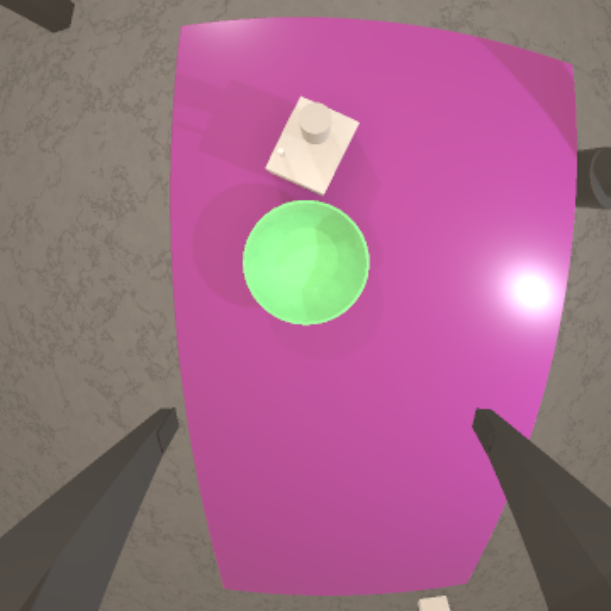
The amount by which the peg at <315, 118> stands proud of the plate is 0.06 m.
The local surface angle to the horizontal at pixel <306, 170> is 0 degrees.
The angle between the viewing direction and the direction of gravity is 15 degrees.
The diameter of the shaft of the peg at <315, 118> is 0.03 m.
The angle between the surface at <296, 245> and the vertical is 89 degrees.
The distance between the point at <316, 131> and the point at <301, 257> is 0.16 m.
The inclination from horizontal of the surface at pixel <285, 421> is 0 degrees.
